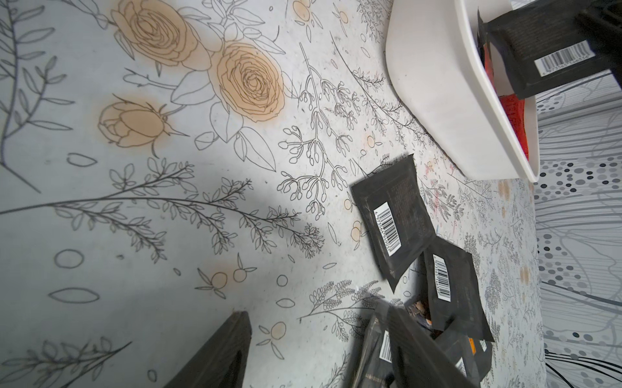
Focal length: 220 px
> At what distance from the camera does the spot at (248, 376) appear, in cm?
Around 10.0 centimeters.
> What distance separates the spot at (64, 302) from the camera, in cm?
I'd estimate 6.9 centimeters.
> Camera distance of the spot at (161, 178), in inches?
Around 3.5 inches.
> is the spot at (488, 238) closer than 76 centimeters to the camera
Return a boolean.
True
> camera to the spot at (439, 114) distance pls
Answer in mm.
It's 196 millimeters away.
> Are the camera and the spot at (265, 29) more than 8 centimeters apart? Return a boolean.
True
